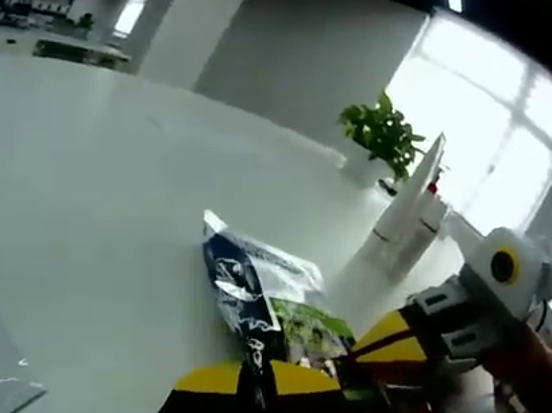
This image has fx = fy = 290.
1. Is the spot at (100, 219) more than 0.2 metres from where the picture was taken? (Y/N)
N.
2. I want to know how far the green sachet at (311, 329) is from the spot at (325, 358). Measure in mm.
Just about 19 millimetres.
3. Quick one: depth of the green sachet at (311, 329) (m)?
Close to 0.154 metres.
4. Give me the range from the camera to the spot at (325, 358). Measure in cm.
About 14.5 centimetres.
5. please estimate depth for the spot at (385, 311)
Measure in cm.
24.5 centimetres from the camera.
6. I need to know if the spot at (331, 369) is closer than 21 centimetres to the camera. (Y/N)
Y.
